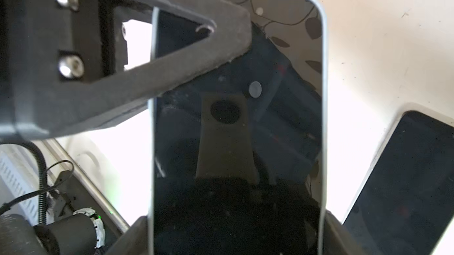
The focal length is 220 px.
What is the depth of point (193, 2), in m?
0.083
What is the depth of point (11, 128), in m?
0.064
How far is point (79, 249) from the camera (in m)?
0.282
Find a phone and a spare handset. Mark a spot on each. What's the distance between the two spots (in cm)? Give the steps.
Phone: at (238, 134), depth ≈ 8.8 cm
Spare handset: at (414, 201), depth ≈ 20.4 cm
Gap in the image plane ≈ 18.1 cm
Depth gap = 20.4 - 8.8 = 11.6 cm
Distance = √(gap in the image plane² + depth gap²) = √(18.1² + 11.6²) = 21.5 cm
